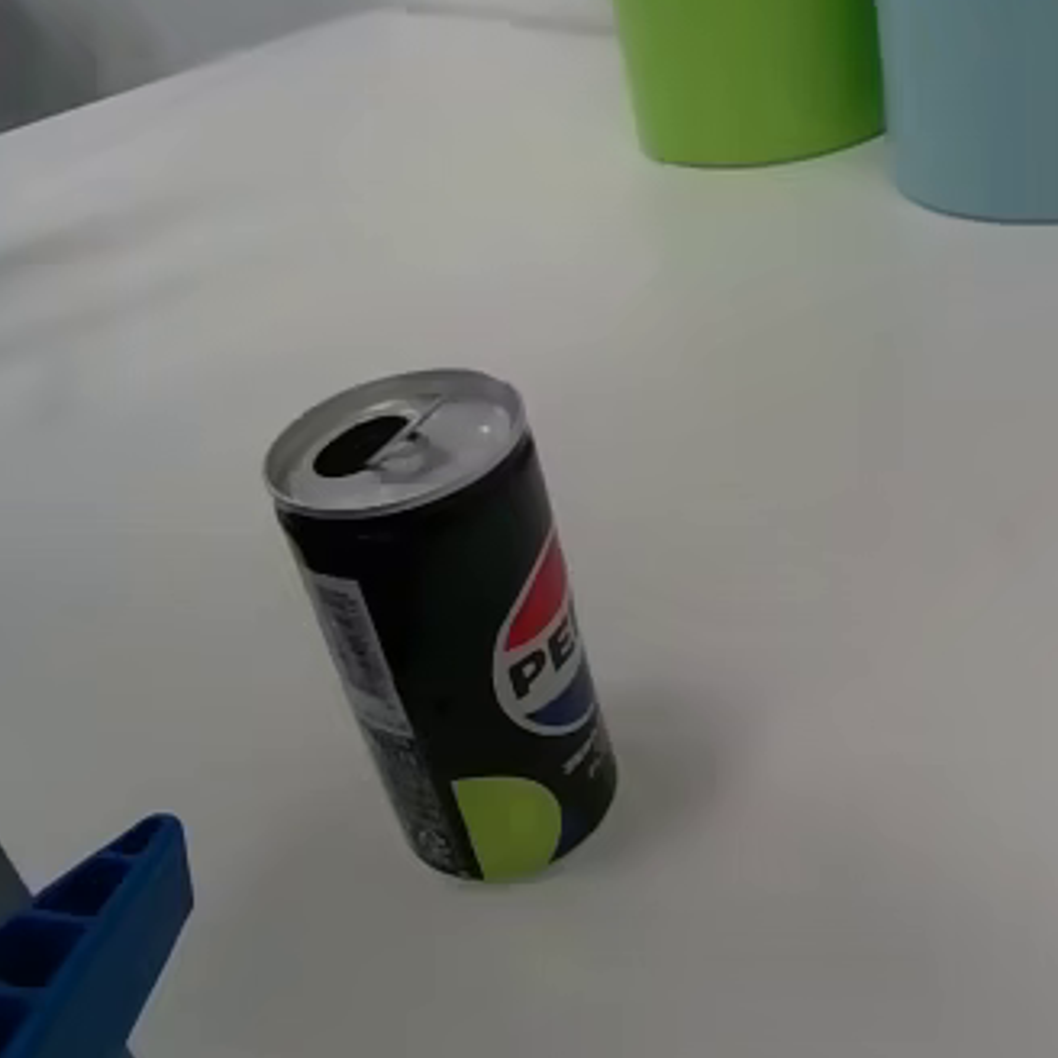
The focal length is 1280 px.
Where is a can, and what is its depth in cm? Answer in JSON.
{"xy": [430, 553], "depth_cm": 23.4}
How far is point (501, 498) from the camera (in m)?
0.239
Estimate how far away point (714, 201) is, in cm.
61.3
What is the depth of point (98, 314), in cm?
62.1
